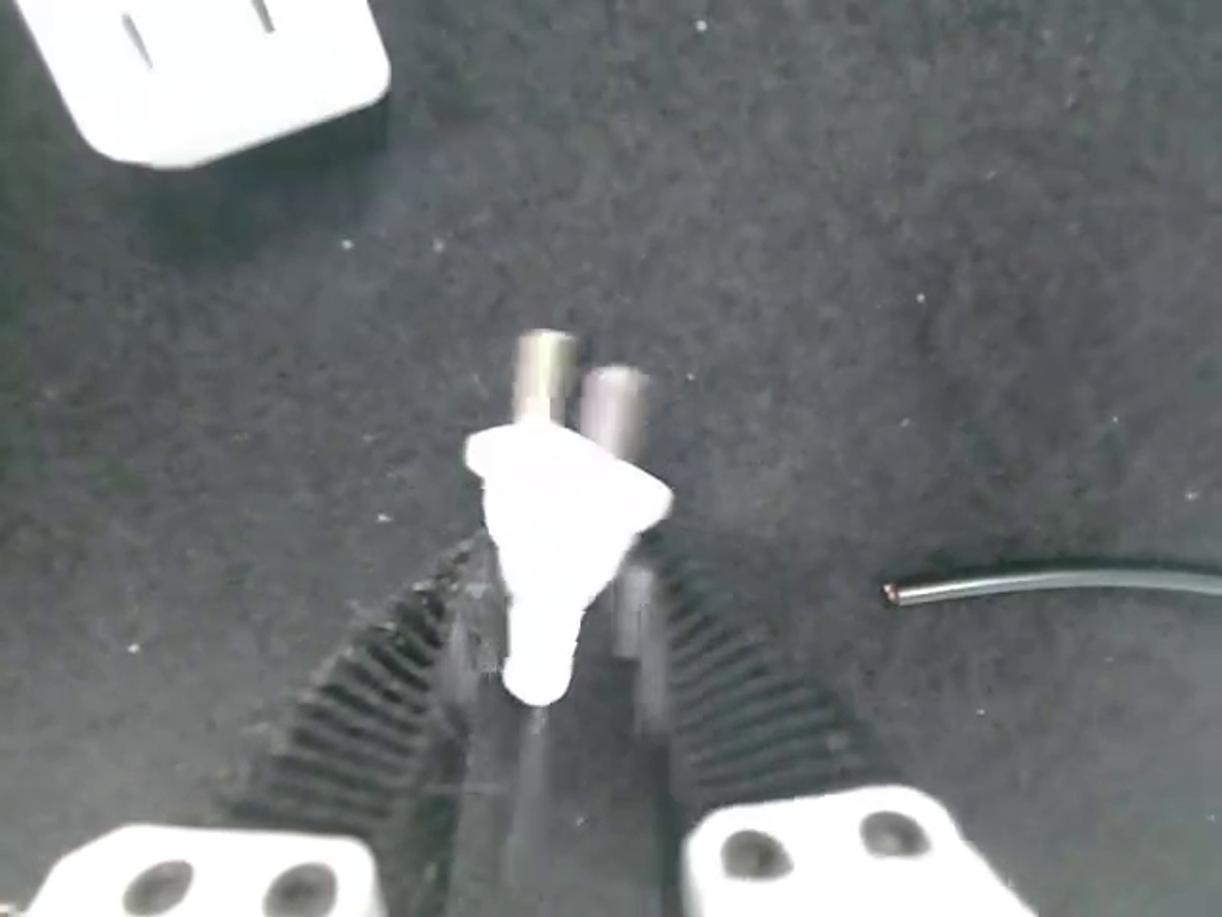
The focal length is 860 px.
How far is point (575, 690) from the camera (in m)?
0.13
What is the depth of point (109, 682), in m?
0.12
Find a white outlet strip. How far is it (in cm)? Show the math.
Position in the image: (172, 85)
Endpoints: (58, 84), (388, 84)
Apparent size = 388 - 58 = 330 px
Physical size ≈ 3.3 cm
Distance = focal length · physical size / apparent size = 860 · 3.3 / 330 = 8.6 cm
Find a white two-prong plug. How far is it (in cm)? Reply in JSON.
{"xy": [569, 505], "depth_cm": 11.2}
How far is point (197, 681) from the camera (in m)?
0.12
